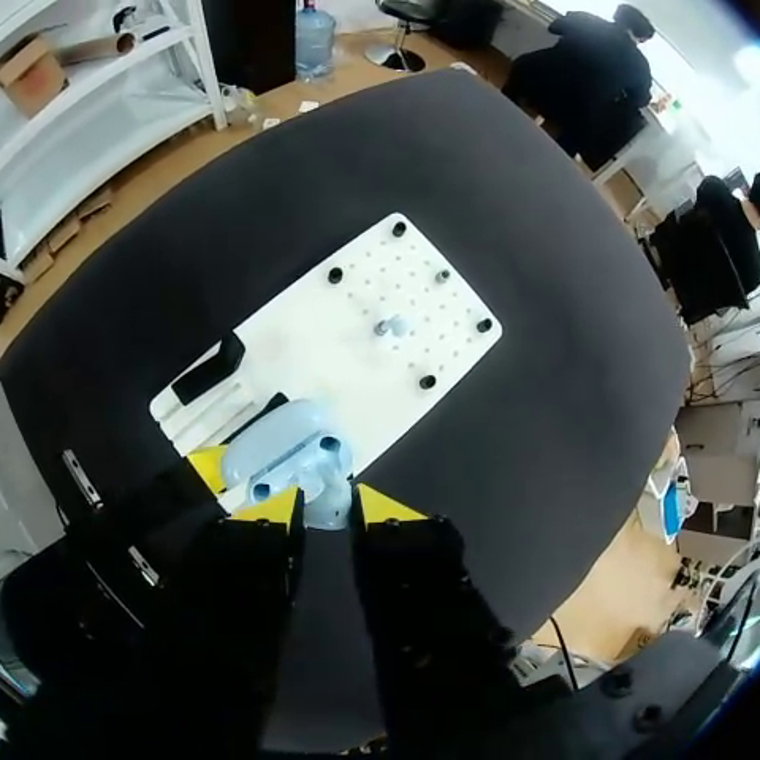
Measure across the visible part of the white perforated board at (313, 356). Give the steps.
True span ≈ 15.8 cm
Endpoints: (269, 303), (389, 446)
Apparent span = sqrt((389 - 269)^2 + (446 - 303)^2) = 187 px
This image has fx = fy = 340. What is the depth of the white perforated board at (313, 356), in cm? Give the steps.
Distance from the camera = focal length * true span / apparent span = 340 * 15.8 / 187 = 28.7 cm
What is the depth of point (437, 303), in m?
0.295
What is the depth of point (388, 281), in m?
0.293
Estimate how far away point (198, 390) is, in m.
0.243
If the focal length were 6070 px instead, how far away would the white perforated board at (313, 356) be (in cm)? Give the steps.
Distance from the camera = focal length * true span / apparent span = 6070 * 15.8 / 187 = 512.9 cm
